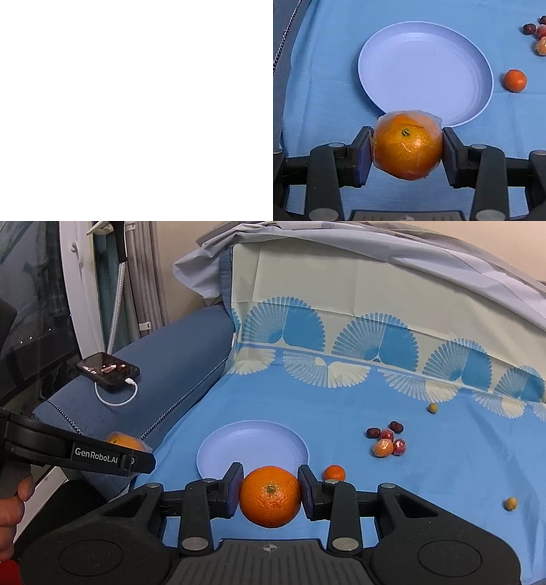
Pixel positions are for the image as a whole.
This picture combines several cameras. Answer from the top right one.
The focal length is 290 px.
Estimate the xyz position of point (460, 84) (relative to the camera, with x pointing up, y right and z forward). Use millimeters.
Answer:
(37, 76, 420)

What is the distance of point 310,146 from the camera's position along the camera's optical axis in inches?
13.17

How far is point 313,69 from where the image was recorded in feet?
1.291

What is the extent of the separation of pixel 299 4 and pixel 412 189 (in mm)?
337

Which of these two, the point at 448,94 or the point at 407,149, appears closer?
the point at 407,149

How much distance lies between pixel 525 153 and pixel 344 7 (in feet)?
1.282

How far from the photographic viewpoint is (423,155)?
0.125m

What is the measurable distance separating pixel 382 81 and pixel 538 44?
0.990ft

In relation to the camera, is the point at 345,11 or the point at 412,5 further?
the point at 412,5

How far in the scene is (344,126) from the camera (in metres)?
0.360

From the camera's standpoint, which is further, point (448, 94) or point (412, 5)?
point (412, 5)

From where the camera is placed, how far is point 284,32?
1.208ft

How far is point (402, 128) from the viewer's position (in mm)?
128

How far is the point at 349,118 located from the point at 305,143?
0.066 meters

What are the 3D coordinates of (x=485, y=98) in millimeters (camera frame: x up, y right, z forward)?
(16, 109, 399)

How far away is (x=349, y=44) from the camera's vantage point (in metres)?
0.433

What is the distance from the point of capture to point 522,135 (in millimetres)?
394
